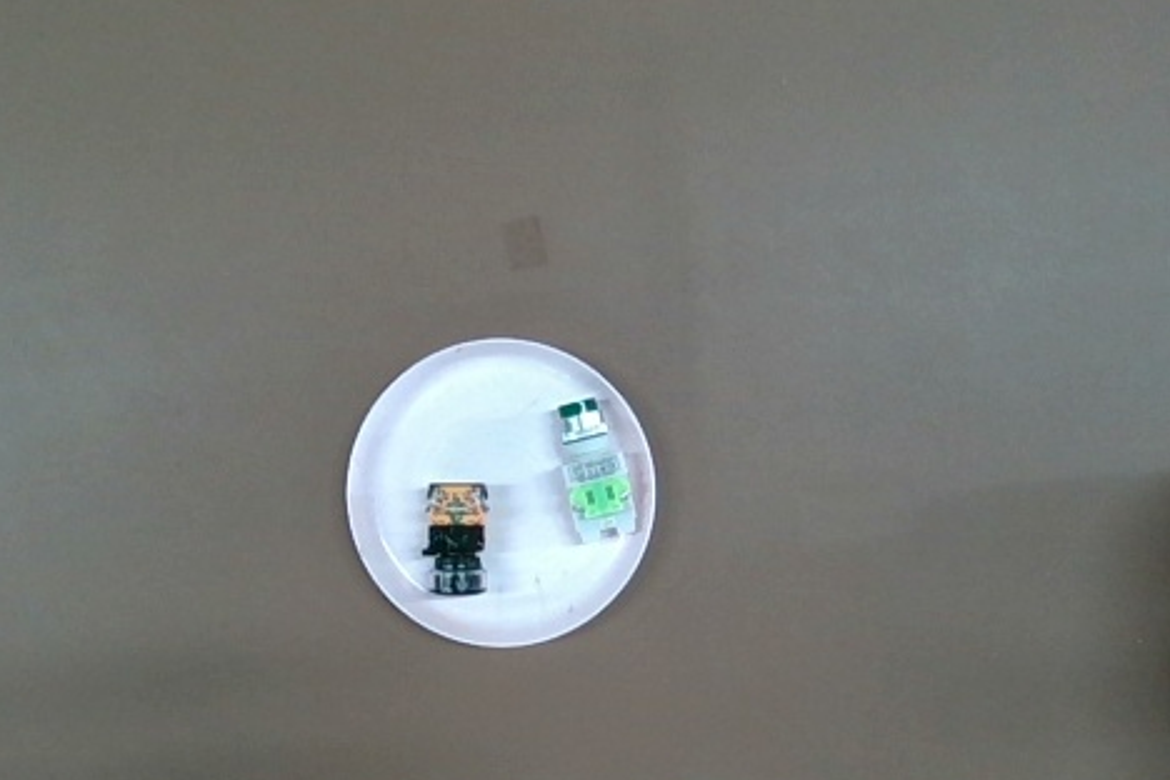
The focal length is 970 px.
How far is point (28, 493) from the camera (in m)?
0.603
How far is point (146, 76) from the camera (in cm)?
58.6
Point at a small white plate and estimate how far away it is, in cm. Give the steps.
Pixel: (468, 416)
Edge pixels: (364, 561), (639, 424)
Span in pixels = sqrt((639 - 364)**2 + (561 - 424)**2) = 307 px
Real span ~ 18.5 cm
Depth = focal length * real span / span in pixels = 970 * 18.5 / 307 = 58.5 cm
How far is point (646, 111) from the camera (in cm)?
57.8
